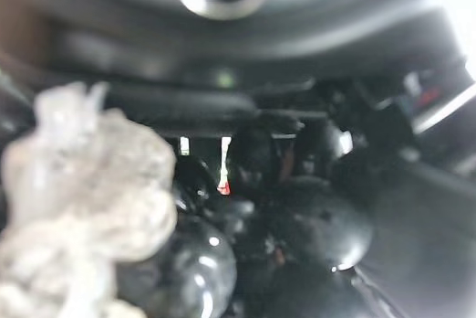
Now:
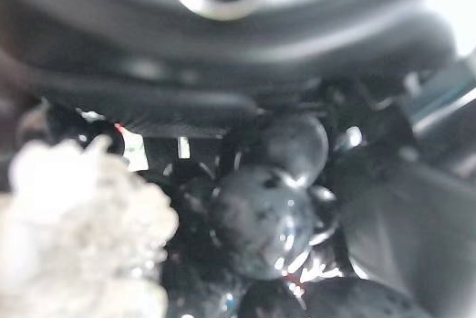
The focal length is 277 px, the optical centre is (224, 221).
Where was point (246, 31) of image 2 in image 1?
on the gripper
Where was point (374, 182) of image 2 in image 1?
on the gripper
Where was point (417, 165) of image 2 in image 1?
on the gripper
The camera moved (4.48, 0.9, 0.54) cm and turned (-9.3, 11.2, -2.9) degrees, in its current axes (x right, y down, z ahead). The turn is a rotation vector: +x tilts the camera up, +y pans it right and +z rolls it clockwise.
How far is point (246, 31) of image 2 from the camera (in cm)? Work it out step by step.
Same point in image 1: it moves with the camera, so can't triangulate
Depth by eye ≈ 4.6 cm
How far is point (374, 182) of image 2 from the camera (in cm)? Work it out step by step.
Same point in image 1: it moves with the camera, so can't triangulate
Depth by eye ≈ 6.9 cm
